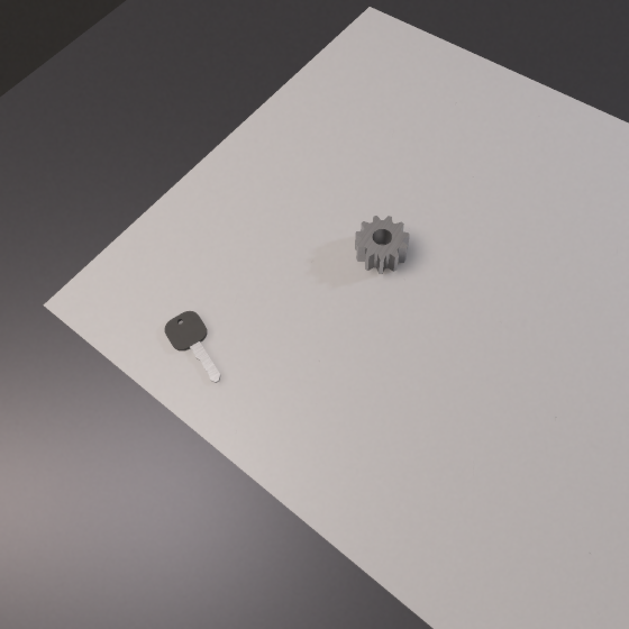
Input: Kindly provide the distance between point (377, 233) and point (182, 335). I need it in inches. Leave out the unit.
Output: 6
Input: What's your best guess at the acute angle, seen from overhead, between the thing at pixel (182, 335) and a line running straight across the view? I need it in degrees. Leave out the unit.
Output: 57
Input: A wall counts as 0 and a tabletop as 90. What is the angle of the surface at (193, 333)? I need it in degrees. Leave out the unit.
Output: 90
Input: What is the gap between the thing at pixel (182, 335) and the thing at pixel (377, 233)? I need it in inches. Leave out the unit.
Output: 5
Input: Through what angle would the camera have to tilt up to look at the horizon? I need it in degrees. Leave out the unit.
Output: 63
